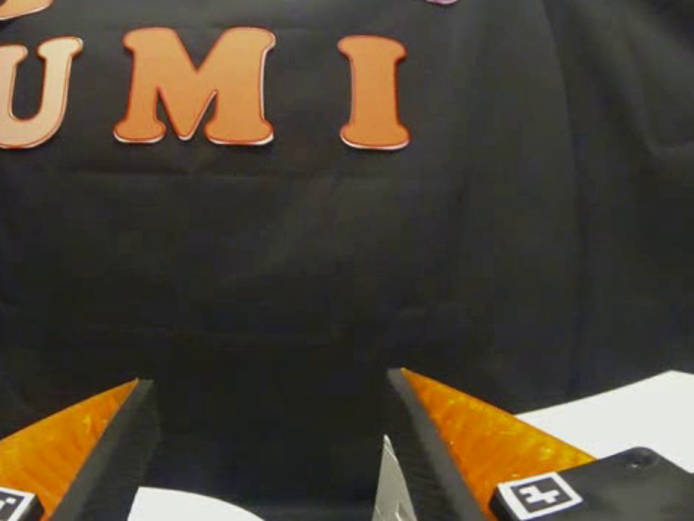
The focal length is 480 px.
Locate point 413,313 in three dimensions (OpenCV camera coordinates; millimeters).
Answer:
(159, 146, 1137)

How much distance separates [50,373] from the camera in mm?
1082

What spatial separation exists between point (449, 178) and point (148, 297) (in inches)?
30.86

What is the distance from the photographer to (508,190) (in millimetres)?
1143

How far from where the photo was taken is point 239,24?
1033 millimetres

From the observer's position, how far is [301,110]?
1.07m

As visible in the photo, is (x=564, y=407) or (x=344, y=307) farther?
(x=344, y=307)

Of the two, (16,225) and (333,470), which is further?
(333,470)

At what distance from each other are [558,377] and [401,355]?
47.1 centimetres

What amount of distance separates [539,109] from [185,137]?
0.91 metres

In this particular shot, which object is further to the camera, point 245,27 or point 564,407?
point 245,27

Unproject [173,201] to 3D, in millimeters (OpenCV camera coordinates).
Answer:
(-396, -149, 1044)

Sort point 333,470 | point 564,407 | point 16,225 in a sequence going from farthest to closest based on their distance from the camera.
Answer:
point 333,470
point 16,225
point 564,407

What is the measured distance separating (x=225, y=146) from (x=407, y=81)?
482 mm

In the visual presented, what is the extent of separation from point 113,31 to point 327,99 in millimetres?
606

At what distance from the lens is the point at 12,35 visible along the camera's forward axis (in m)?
0.96

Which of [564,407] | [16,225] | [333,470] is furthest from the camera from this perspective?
[333,470]

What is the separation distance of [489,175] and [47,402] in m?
1.36

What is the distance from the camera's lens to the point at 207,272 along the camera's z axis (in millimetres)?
1066

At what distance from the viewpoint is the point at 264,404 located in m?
1.11

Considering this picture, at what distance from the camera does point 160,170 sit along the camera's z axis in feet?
3.41

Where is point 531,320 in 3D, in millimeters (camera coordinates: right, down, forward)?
(479, 189, 1178)

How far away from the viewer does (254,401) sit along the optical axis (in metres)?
1.11
